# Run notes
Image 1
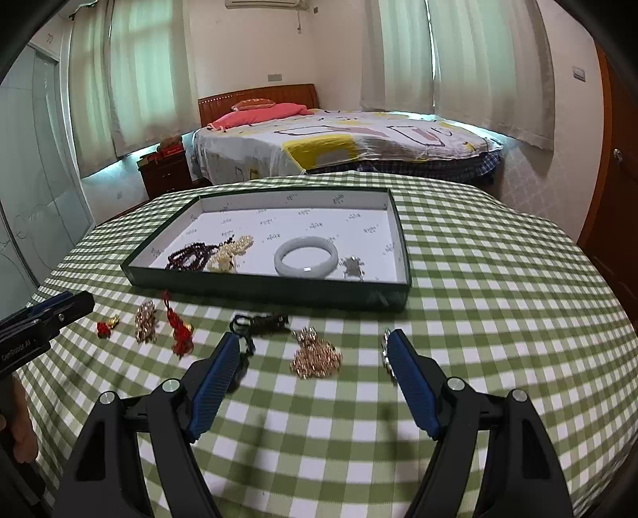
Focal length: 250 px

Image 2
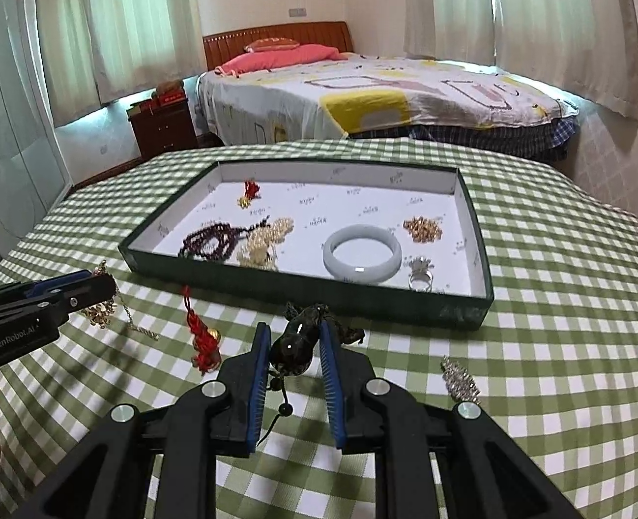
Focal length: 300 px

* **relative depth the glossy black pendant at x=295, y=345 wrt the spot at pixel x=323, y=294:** -91 mm
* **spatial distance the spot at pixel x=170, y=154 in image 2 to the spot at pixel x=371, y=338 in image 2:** 696 mm
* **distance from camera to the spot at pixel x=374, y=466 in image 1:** 109 mm
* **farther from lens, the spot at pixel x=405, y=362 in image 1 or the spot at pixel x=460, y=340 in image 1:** The spot at pixel x=460, y=340 in image 1
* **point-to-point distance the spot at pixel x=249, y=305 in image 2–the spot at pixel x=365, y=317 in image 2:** 92 mm
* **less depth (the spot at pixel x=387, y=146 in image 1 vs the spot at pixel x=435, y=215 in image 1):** The spot at pixel x=435, y=215 in image 1
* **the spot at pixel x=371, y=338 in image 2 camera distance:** 203 mm
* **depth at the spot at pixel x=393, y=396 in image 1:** 146 mm
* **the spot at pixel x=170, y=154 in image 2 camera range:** 667 mm
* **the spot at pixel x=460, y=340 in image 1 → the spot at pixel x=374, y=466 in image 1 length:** 122 mm
